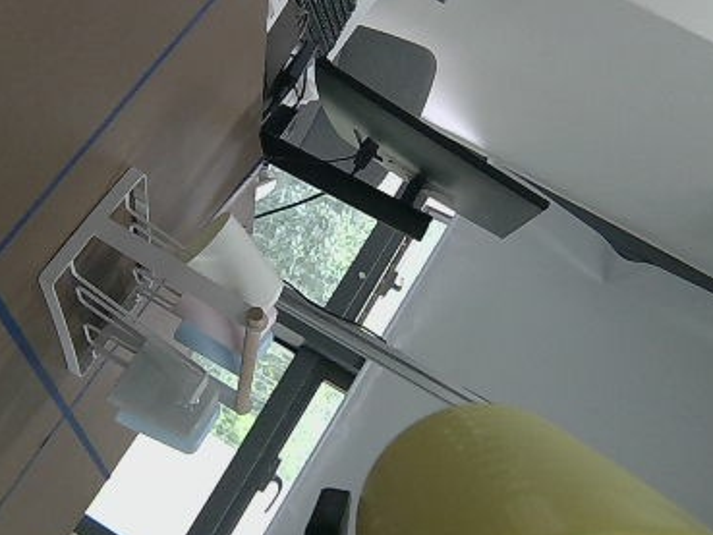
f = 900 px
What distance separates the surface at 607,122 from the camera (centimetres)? 267.8 centimetres
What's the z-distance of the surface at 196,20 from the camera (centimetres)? 73.5 centimetres
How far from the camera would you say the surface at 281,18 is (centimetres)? 106.2 centimetres
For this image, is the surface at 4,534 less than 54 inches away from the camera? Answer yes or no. yes
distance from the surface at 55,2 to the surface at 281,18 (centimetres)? 56.1 centimetres
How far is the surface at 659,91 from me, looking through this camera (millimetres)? 2466 millimetres
